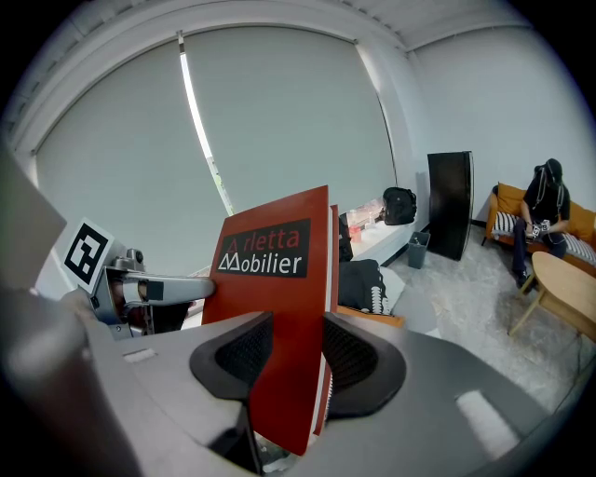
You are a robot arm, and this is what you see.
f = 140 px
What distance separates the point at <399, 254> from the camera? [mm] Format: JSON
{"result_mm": 1412}

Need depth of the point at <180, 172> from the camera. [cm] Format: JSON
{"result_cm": 63.6}

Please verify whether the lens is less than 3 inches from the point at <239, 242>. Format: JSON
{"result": false}

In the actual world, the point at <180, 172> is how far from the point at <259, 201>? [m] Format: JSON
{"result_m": 0.527}

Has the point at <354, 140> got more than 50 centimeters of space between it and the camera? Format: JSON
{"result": true}

